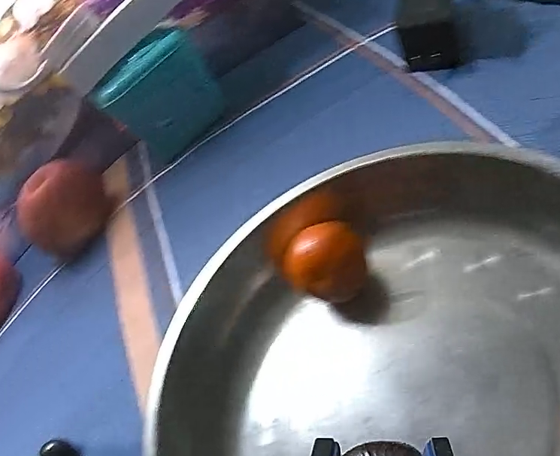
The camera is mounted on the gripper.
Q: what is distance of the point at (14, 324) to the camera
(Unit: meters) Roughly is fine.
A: The camera is 0.37m from the point at (14, 324).
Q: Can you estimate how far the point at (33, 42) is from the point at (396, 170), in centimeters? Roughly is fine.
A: Approximately 34cm.
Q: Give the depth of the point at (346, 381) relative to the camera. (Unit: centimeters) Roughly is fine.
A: It's 19cm away.
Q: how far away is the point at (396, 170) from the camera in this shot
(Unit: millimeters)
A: Looks like 211mm.
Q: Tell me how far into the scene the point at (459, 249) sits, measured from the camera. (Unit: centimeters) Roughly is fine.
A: It's 20cm away.
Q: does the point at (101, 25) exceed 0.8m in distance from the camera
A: No
